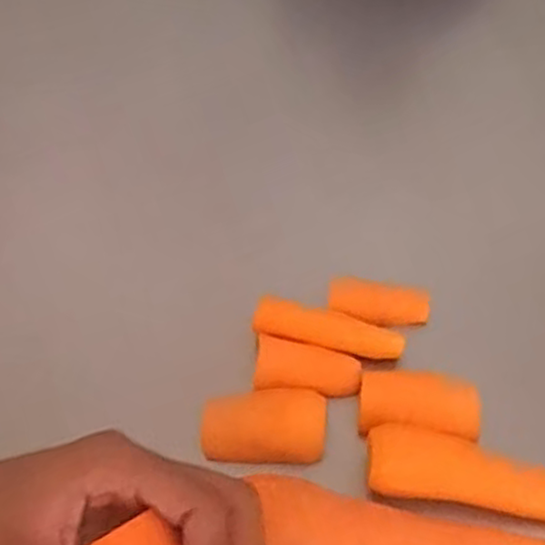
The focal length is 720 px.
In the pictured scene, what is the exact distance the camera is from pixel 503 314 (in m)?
1.001

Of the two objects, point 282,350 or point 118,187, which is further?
point 118,187

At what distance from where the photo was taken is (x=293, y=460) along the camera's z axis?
395 mm

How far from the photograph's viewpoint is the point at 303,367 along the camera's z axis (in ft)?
1.382

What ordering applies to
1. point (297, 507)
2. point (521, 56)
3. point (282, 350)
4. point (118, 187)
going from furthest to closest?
point (521, 56), point (118, 187), point (282, 350), point (297, 507)

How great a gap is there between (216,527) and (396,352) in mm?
192

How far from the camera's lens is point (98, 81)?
102.5 cm

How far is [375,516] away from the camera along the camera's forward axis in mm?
344

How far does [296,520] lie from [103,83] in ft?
2.667

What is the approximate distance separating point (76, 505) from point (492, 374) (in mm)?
847

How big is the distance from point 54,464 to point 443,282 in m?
0.824

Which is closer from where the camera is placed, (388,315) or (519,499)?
(519,499)

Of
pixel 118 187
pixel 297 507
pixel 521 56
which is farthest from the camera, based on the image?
pixel 521 56

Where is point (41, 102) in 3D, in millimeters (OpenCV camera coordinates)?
(-333, -245, 1082)

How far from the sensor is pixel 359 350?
42.2cm

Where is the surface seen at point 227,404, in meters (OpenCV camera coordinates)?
(-0.024, 0.073, 0.395)

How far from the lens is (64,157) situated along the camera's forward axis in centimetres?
111.6

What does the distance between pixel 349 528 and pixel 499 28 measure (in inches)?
70.93

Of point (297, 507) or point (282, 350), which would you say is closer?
point (297, 507)

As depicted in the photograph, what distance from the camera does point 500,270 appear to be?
3.257ft

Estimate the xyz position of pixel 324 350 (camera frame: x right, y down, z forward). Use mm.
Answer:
(31, 46, 425)

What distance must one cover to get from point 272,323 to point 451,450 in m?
0.128

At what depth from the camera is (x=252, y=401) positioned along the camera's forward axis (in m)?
0.395
